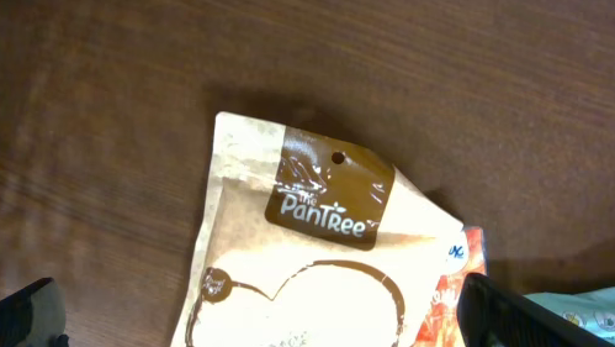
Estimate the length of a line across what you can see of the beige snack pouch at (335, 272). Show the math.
Real size ≈ 15.1 cm
Opposite edges: (196, 244), (432, 292)
Size in pixels = √((432 − 196)² + (292 − 244)²) = 241 px
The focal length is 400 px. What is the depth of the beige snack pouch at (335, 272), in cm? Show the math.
Depth = focal length × real size / size in pixels = 400 × 15.1 / 241 = 25.1 cm
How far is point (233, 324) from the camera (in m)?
0.261
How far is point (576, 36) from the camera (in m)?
0.270
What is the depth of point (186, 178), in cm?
27.4
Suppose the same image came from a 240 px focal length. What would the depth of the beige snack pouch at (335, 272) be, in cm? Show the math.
Depth = focal length × real size / size in pixels = 240 × 15.1 / 241 = 15.0 cm
